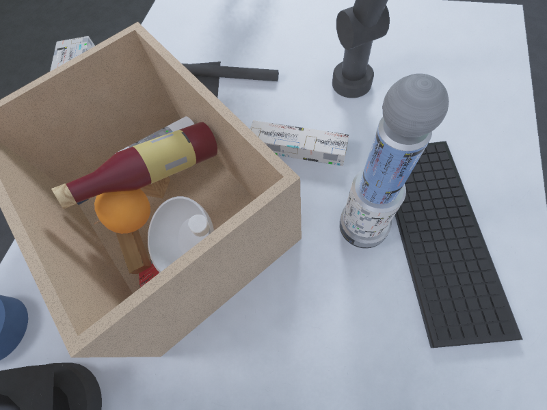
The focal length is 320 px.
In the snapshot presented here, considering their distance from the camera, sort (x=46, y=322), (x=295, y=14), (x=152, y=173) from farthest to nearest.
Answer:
(x=295, y=14)
(x=46, y=322)
(x=152, y=173)

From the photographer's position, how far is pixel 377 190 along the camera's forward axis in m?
0.402

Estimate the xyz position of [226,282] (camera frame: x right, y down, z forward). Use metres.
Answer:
(-0.068, 0.113, 0.470)

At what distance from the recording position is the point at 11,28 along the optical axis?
6.839 ft

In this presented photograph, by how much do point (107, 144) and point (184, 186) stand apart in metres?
0.173

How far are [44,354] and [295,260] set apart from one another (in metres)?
0.443

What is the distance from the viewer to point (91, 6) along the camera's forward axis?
2.111 m

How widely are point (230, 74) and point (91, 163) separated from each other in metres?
0.358

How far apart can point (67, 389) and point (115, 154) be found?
0.352 m

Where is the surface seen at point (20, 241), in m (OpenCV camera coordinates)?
(-0.295, 0.043, 0.374)

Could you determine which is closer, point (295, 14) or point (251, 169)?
point (251, 169)

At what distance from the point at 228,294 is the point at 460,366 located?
0.363 meters

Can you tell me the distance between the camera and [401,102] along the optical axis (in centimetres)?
28.0

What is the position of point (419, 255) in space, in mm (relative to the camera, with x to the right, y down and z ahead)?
(241, 83, 529)

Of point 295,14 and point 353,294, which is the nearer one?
point 353,294

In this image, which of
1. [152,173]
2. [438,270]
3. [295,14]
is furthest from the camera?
[295,14]

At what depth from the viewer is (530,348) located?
475 mm

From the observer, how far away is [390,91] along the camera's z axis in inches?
11.57

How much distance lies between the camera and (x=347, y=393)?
0.470 m

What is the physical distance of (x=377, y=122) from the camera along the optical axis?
2.199 feet

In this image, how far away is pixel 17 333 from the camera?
0.533m

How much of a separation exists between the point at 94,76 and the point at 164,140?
184 millimetres
